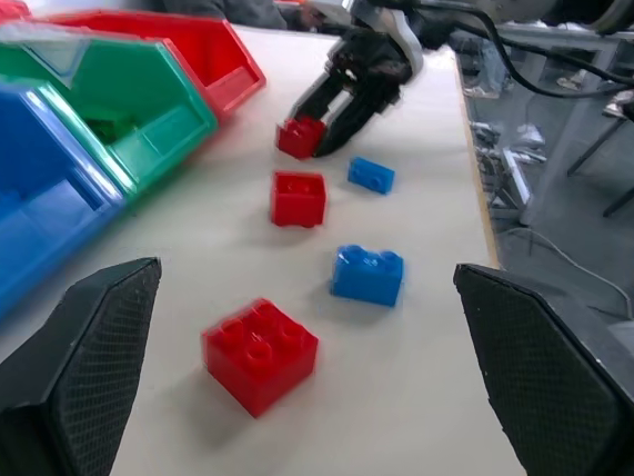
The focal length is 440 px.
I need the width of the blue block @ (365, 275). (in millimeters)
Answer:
31 millimeters
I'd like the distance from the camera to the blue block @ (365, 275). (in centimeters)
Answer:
20.1 centimeters
